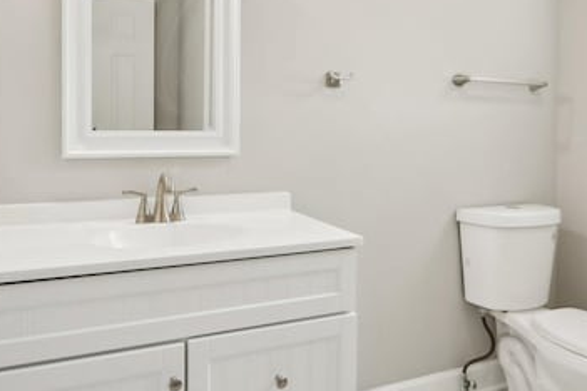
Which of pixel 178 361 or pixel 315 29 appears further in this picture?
pixel 315 29

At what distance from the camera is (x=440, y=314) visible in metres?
2.02

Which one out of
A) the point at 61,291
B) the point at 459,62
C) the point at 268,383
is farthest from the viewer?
the point at 459,62

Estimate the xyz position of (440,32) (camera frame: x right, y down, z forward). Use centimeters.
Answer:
(61, -69, 184)

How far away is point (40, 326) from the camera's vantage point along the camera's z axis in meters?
0.92

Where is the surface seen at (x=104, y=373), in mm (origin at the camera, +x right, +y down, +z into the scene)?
(-400, 366, 983)

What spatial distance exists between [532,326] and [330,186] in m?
0.90

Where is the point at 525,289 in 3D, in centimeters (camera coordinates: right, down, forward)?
(92, 36, 191)

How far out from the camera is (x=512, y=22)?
2.01 meters

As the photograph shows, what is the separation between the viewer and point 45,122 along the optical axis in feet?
4.21

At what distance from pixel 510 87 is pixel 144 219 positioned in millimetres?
1687

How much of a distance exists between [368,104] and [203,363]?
43.7 inches

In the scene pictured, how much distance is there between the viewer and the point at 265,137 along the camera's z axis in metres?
1.57

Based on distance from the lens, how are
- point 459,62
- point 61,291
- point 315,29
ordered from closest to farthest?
point 61,291, point 315,29, point 459,62

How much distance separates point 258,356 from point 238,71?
34.3 inches

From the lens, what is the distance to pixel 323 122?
1.66 metres

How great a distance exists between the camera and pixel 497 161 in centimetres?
206

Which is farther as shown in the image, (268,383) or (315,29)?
(315,29)

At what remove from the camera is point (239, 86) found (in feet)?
4.89

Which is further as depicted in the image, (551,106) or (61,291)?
(551,106)

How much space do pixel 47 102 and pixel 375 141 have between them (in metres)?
1.17

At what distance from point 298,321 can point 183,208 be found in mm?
537

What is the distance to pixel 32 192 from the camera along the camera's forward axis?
50.9 inches
